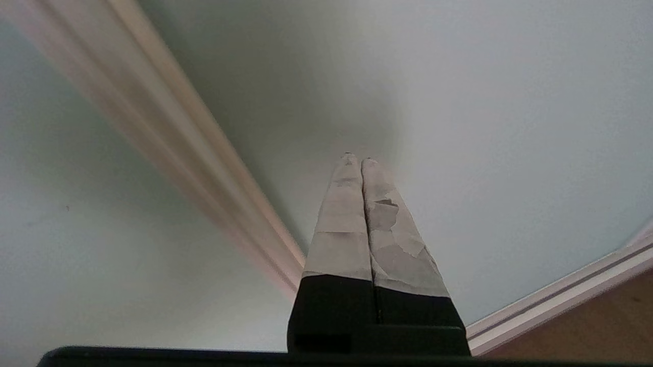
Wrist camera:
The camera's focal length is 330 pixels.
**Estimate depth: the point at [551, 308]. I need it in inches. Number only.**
30.6

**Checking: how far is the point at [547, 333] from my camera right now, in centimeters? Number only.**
77.8

